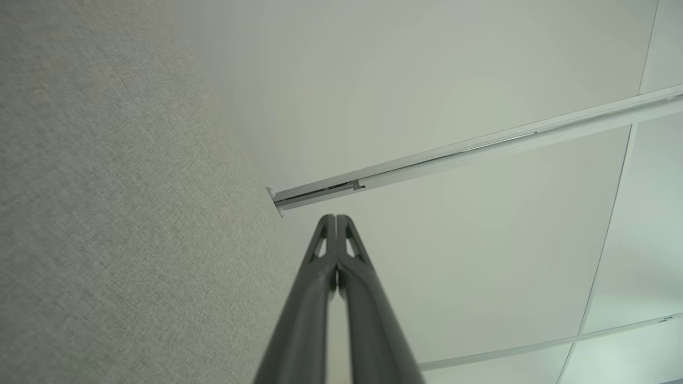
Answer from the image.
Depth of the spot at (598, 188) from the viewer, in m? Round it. 0.79
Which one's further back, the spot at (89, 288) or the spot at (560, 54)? spot at (560, 54)
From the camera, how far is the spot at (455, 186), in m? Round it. 0.78
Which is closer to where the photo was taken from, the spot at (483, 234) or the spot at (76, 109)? spot at (76, 109)
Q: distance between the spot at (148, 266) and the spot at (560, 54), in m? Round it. 0.88
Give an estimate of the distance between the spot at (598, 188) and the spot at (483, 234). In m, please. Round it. 0.37
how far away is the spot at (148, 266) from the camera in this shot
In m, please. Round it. 0.17
